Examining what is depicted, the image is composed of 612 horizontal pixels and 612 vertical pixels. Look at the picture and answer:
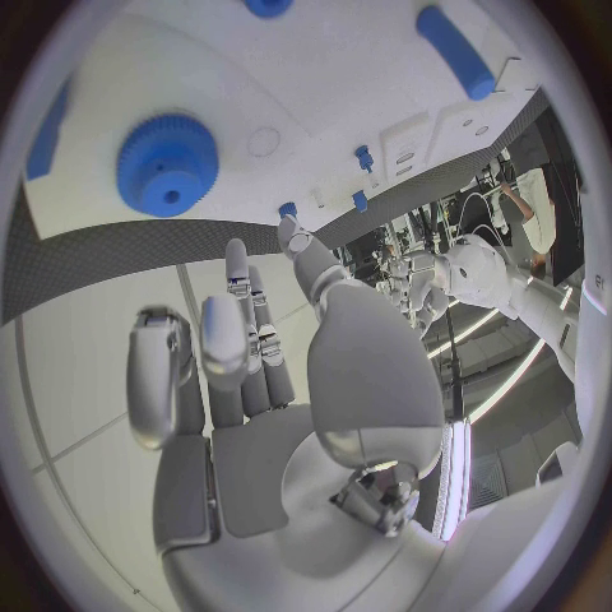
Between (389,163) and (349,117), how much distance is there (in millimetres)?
102

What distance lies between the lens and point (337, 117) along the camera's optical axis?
3.76 inches

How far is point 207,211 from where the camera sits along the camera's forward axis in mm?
144

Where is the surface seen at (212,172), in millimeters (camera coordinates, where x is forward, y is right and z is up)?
(87, -54, 66)

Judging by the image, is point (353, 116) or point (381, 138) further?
point (381, 138)

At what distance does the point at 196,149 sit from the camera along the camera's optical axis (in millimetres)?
66

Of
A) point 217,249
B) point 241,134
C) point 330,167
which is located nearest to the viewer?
point 241,134

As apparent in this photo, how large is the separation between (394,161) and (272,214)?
6.57 inches

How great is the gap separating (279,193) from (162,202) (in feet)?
0.409

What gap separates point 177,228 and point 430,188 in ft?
1.735

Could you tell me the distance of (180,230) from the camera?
151mm

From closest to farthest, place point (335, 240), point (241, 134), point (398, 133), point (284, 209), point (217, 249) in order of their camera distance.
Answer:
1. point (241, 134)
2. point (398, 133)
3. point (284, 209)
4. point (217, 249)
5. point (335, 240)

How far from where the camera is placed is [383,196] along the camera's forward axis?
1.010ft

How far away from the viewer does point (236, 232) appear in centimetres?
22.7

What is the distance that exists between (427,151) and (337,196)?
0.142 metres

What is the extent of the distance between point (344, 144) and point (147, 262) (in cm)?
24.4

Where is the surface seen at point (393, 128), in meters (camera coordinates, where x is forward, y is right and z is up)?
(0.113, 0.086, 0.132)

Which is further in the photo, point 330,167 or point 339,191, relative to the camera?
point 339,191

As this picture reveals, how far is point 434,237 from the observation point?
0.606 metres

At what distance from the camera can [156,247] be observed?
5.86 inches

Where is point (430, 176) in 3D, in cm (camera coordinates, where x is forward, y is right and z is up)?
(25.6, 26.9, 21.4)

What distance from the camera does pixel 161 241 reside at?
5.76 inches

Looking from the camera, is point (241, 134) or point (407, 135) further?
point (407, 135)
